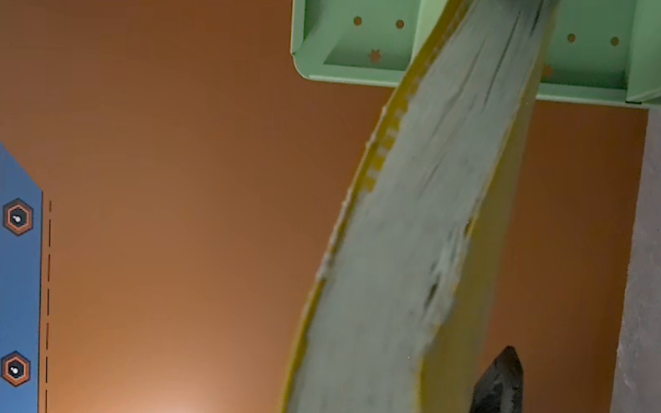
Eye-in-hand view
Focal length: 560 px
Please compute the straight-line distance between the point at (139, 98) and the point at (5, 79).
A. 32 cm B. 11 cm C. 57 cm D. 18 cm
D
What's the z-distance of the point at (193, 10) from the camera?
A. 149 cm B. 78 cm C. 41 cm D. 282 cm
B
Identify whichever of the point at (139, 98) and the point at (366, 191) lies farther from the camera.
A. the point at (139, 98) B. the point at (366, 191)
A
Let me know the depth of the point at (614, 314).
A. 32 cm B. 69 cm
B
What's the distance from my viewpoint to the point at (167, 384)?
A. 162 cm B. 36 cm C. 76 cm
C
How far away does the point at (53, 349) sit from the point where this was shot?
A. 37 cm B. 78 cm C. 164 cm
B
